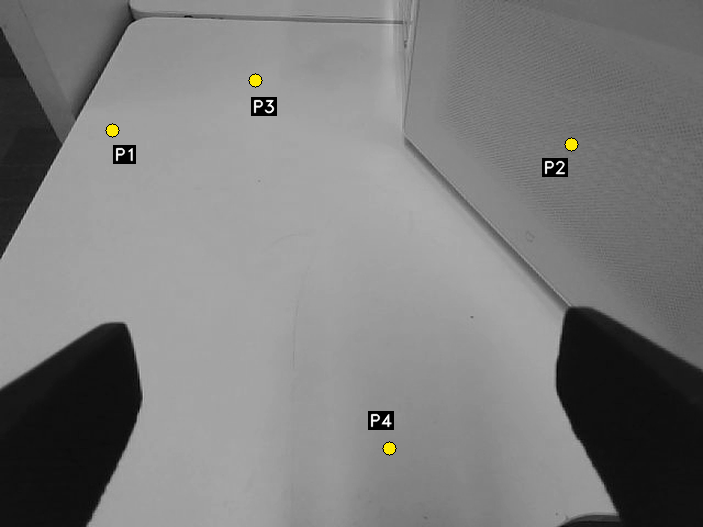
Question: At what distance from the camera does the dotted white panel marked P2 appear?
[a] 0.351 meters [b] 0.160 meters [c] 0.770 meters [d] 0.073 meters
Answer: a

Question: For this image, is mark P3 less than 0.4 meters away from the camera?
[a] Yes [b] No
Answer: b

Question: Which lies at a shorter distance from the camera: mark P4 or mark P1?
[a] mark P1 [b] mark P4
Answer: b

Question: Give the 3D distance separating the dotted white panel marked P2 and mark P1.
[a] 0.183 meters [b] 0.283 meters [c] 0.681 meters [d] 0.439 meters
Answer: d

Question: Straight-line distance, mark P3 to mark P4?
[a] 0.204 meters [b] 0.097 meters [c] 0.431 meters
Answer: c

